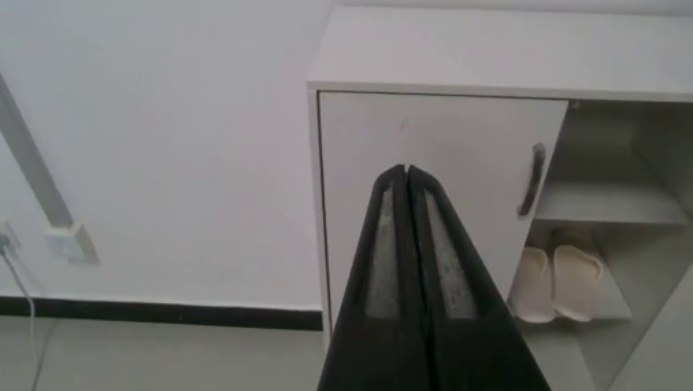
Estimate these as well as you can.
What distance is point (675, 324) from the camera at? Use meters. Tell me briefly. The distance between the lens and point (675, 324) is 0.644 meters.
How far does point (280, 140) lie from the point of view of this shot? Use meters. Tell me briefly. Point (280, 140) sits 0.852 meters from the camera.
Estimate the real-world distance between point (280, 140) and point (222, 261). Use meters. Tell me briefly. Measured point to point, point (280, 140) and point (222, 261) are 0.368 meters apart.
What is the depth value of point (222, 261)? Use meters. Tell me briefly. Point (222, 261) is at a depth of 1.060 meters.
